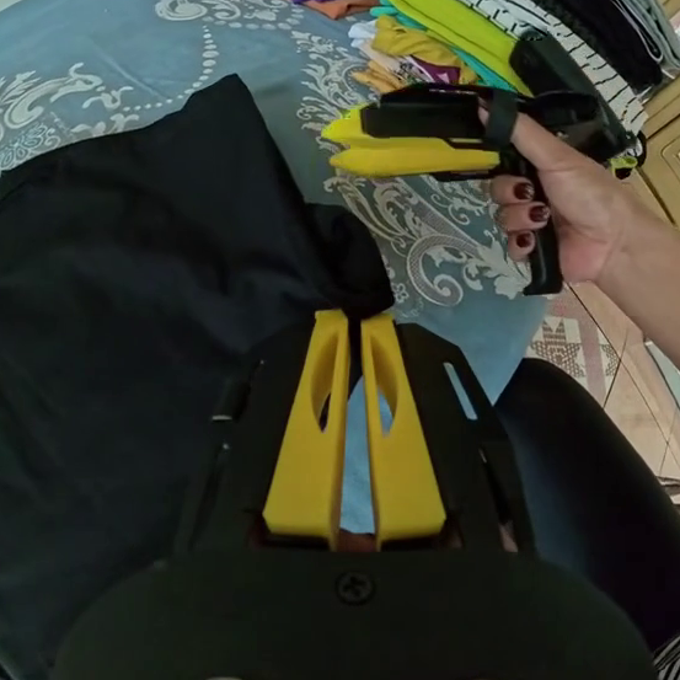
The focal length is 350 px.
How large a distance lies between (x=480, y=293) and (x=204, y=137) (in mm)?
442

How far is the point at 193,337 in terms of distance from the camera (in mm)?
360

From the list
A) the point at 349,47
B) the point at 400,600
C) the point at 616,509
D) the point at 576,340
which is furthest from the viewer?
the point at 576,340

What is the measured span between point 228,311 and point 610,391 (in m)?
2.156

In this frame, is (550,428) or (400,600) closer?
(400,600)

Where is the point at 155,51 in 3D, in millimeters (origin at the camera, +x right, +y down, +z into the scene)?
(-339, -513, 433)

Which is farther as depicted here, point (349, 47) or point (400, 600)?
point (349, 47)

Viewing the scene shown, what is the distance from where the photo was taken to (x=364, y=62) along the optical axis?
21.41 inches

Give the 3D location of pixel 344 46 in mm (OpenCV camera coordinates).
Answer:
(5, -593, 545)

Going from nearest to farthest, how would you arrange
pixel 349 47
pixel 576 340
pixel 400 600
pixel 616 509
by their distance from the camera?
pixel 400 600, pixel 616 509, pixel 349 47, pixel 576 340

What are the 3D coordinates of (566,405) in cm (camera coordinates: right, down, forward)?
(31.0, 9.2, 40.8)

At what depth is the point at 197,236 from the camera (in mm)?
380

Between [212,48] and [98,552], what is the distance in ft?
2.551

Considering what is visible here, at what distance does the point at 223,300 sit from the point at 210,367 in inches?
2.95

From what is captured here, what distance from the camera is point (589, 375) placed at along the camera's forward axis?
158.5 cm

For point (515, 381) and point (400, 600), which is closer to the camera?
point (400, 600)

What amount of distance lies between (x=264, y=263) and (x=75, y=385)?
0.258 meters

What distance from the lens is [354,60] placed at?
0.539 m

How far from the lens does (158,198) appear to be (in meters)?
0.372

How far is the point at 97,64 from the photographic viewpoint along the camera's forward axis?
39.6cm

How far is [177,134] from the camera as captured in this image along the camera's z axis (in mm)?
383

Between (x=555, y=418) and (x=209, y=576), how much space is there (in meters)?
0.476

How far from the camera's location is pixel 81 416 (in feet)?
1.012
